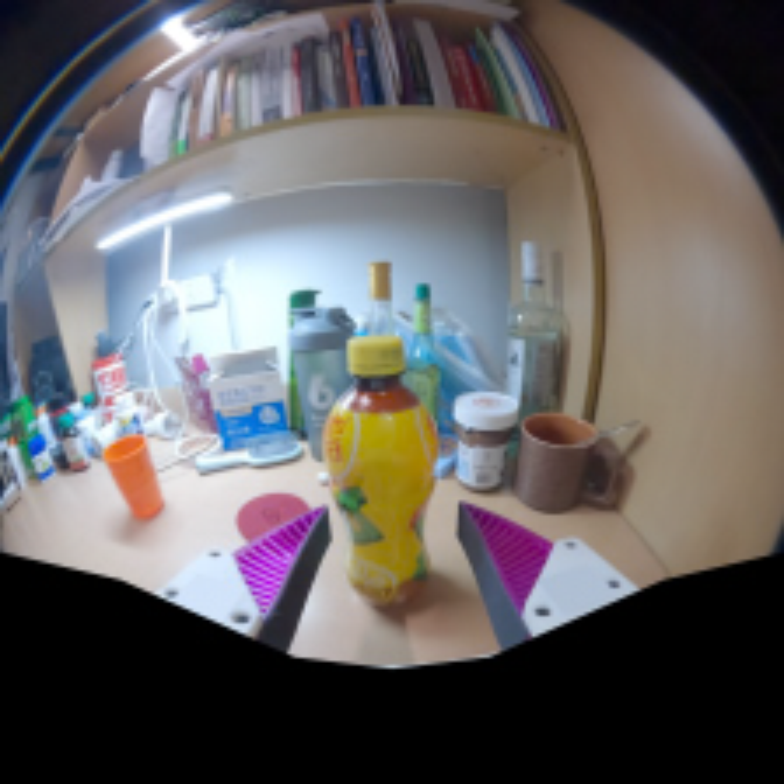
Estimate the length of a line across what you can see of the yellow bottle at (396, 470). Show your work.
Physical size ~ 5.5 cm
Edges: (330, 470), (432, 470)
Size in pixels = 432 - 330 = 102 px
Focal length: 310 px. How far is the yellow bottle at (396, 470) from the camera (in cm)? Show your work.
Distance = focal length * physical size / size in pixels = 310 * 5.5 / 102 = 16.7 cm
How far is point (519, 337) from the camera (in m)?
0.391
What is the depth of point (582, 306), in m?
0.340
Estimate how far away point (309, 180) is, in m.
0.424
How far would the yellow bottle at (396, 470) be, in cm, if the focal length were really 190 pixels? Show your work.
Distance = focal length * physical size / size in pixels = 190 * 5.5 / 102 = 10.2 cm
